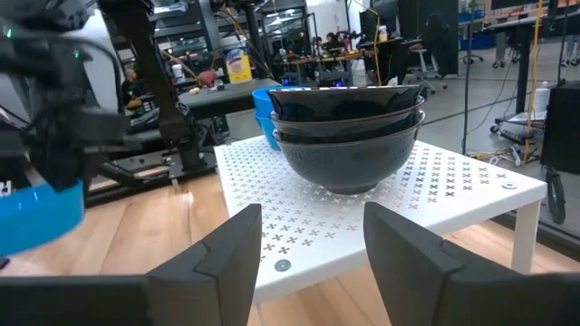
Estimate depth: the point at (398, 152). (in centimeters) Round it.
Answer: 20 centimeters from the camera.
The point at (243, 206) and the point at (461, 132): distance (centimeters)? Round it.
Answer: Roughly 317 centimeters in a straight line.
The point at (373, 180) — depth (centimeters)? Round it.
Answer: Approximately 21 centimeters.
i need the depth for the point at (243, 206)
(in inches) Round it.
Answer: It's roughly 10 inches from the lens.
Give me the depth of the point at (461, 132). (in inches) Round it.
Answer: 113 inches or so.
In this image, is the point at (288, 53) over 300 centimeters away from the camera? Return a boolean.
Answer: True
